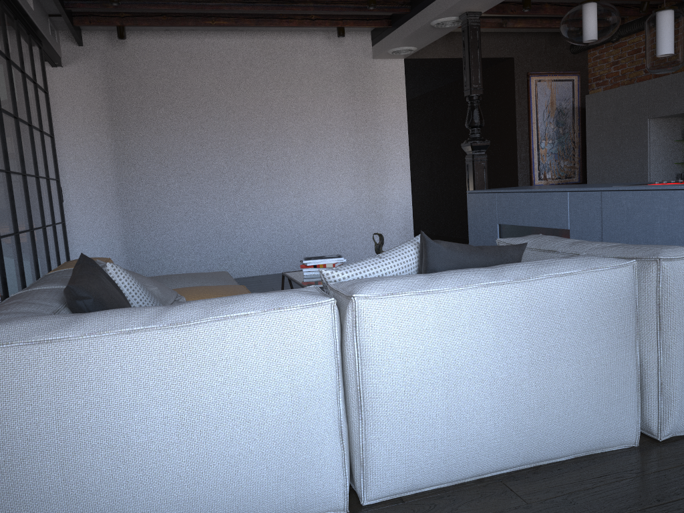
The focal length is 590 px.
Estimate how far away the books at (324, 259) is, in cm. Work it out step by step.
Edge pixels: (302, 261), (343, 257)
Real span ≈ 27.5 cm
Span in the image = √((343 - 302)² + (261 - 257)²) = 41 px
Distance from the camera = focal length · real span / span in the image = 590 · 27.5 / 41 = 395.7 cm
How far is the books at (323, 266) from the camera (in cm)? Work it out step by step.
Edge pixels: (300, 267), (340, 265)
Real span ≈ 26.8 cm
Span in the image = √((340 - 300)² + (267 - 265)²) = 40 px
Distance from the camera = focal length · real span / span in the image = 590 · 26.8 / 40 = 395.3 cm
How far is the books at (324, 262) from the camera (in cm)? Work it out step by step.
Edge pixels: (302, 263), (346, 260)
Real span ≈ 28.7 cm
Span in the image = √((346 - 302)² + (263 - 260)²) = 44 px
Distance from the camera = focal length · real span / span in the image = 590 · 28.7 / 44 = 384.8 cm
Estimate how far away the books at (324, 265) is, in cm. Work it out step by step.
Edge pixels: (300, 266), (340, 265)
Real span ≈ 26.8 cm
Span in the image = √((340 - 300)² + (266 - 265)²) = 40 px
Distance from the camera = focal length · real span / span in the image = 590 · 26.8 / 40 = 395.3 cm
